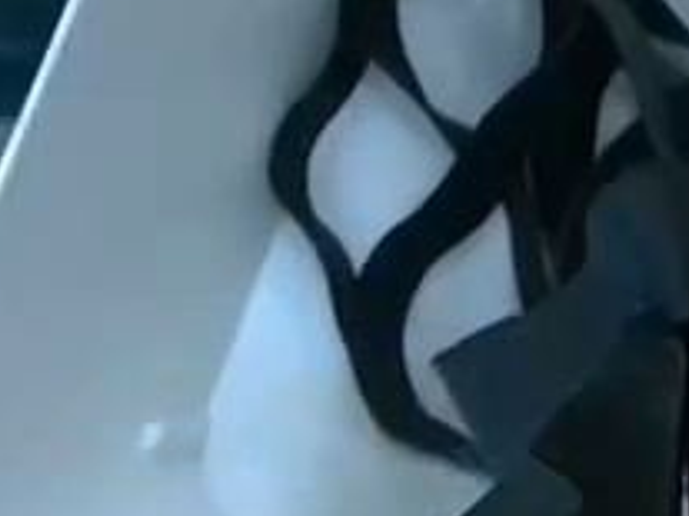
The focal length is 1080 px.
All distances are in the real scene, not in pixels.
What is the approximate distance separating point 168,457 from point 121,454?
0.013 meters

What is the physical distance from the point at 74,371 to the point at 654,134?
110mm

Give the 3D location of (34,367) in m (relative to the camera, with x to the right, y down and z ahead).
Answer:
(-0.049, 0.018, 0.195)

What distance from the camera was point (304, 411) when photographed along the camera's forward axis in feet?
0.783

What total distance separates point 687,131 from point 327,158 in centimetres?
8.0

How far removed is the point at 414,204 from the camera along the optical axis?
228mm

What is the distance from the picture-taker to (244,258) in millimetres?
237

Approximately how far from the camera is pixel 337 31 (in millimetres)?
232

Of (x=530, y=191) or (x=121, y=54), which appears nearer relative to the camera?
(x=121, y=54)

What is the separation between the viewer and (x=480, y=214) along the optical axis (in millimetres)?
211

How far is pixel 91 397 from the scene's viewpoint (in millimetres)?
210

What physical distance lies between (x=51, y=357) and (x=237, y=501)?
0.052m

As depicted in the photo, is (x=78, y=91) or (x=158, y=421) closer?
(x=78, y=91)

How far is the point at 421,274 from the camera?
21.4 centimetres

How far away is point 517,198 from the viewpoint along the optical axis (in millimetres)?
210

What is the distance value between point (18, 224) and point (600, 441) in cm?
12.6

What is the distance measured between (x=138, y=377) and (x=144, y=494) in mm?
22

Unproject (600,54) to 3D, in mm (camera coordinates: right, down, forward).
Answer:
(49, -39, 202)

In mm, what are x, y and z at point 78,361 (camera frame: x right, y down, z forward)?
(-45, 18, 205)

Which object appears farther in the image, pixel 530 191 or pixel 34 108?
pixel 530 191

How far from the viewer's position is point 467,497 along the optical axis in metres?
0.222

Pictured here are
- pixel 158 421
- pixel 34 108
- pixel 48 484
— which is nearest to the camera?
pixel 34 108

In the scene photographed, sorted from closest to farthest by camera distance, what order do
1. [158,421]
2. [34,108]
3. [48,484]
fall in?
[34,108] < [48,484] < [158,421]
